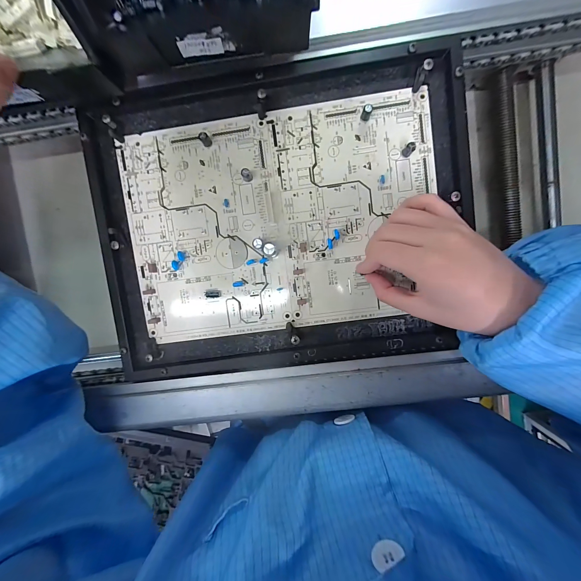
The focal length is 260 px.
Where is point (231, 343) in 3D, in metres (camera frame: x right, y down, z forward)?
(-0.058, 0.052, 0.251)

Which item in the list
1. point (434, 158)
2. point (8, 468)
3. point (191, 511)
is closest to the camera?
point (8, 468)

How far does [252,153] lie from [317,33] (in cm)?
11.5

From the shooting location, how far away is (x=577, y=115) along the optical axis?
34.6 centimetres

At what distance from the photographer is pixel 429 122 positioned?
8.89 inches

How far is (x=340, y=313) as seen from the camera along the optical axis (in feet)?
0.798

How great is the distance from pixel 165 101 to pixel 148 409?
0.290 m

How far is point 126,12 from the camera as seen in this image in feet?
0.618

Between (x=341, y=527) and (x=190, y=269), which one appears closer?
(x=341, y=527)

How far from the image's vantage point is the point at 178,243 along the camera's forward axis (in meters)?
0.245

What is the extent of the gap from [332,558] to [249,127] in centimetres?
33.3

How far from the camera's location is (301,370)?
245 millimetres

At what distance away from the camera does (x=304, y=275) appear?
24.2 cm

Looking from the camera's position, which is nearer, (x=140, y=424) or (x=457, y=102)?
(x=457, y=102)

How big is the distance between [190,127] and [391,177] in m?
0.190

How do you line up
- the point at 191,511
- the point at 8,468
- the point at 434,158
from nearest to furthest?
1. the point at 8,468
2. the point at 191,511
3. the point at 434,158

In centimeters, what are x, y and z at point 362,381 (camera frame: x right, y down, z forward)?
(6.6, 8.4, 23.6)

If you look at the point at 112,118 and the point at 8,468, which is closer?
the point at 8,468

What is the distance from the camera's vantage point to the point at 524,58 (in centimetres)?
25.2

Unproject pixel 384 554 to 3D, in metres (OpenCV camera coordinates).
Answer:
(0.058, 0.161, 0.157)

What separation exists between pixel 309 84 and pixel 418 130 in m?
0.104

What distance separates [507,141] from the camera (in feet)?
0.953

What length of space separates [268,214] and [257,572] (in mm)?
249
